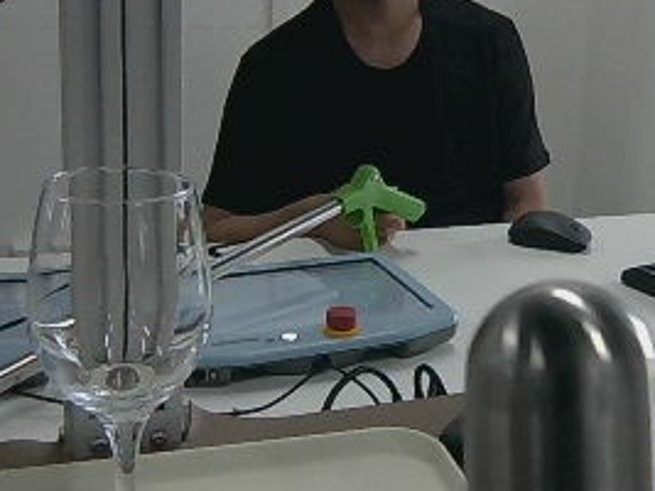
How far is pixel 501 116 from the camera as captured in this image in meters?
1.70

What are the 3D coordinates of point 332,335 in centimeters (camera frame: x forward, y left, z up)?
(106.2, -0.6, -8.2)

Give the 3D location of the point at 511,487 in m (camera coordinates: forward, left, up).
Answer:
(0.120, -0.019, -0.025)

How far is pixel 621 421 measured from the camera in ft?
0.39

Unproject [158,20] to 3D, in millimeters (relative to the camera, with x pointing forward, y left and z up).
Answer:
(624, 90, 121)

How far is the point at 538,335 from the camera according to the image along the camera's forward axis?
12.1 centimetres

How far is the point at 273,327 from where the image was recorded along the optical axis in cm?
109.6

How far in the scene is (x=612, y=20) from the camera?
2.73 m

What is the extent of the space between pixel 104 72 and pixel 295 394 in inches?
17.84

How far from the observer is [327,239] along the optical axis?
137.4 centimetres

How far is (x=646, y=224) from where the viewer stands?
60.39 inches

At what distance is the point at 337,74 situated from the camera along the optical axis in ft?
5.42

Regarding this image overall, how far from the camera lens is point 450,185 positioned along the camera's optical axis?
5.509 ft

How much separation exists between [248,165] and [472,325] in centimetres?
59.6

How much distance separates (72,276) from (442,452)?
0.26 m
